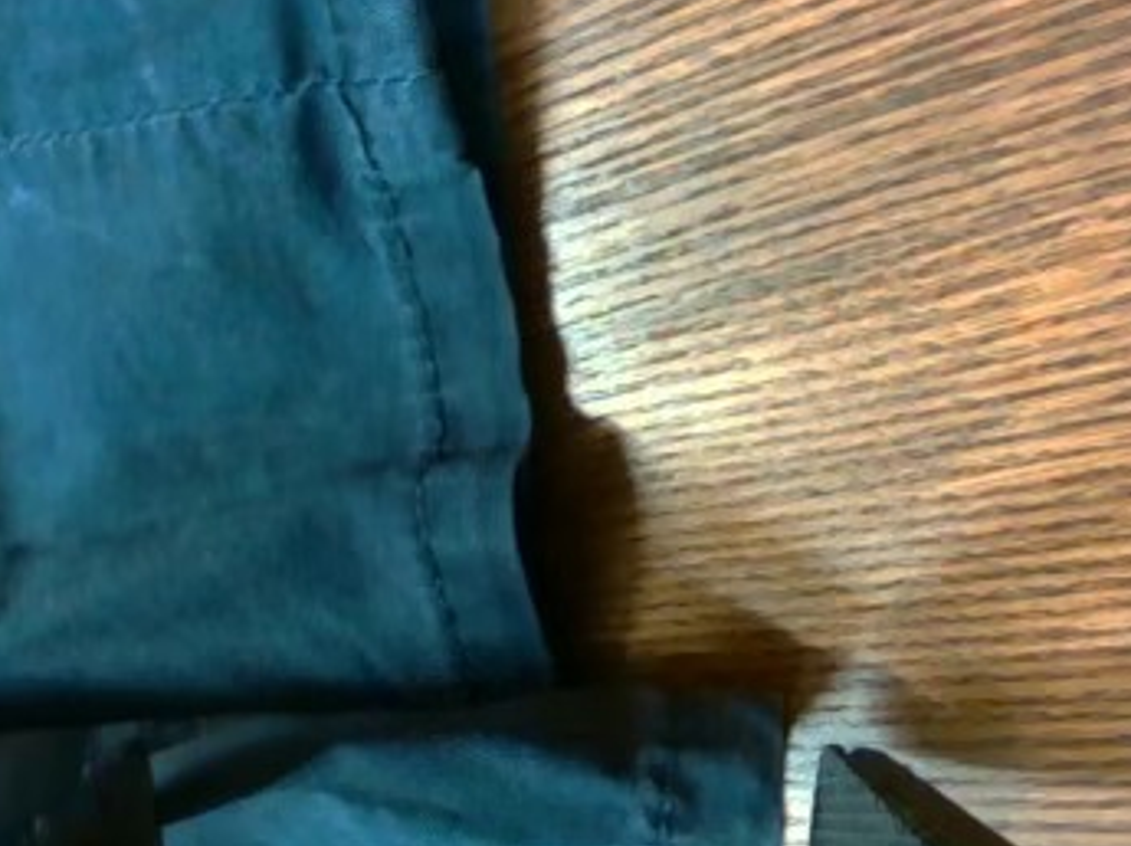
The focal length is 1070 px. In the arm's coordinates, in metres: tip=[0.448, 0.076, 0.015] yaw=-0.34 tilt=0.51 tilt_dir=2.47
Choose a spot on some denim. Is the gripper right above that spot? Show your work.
Denim: at (1, 408)
Where the gripper would land: (596, 695)
Gap right in the image ≈ -0.087 m
Gap up in the image ≈ 0.020 m
Image right, in the arm's axes = (cos(yaw), sin(yaw)) = (cos(-0.34), sin(-0.34)) = (0.943, -0.333)
Image up, in the arm's axes = (-sin(yaw), cos(yaw)) = (0.333, 0.943)
Move = gap right * image right + gap up * image up = -0.087 * (0.943, -0.333) + 0.020 * (0.333, 0.943) = (-0.075, 0.048) m
Goal = tip + move = (0.448, 0.076) + (-0.075, 0.048) = (0.373, 0.124) m
Length of the move = sqrt((-0.075)^2 + 0.048^2) = 0.089 m
Lined up (within 0.02 m)? 0.089 >= 0.02, so no
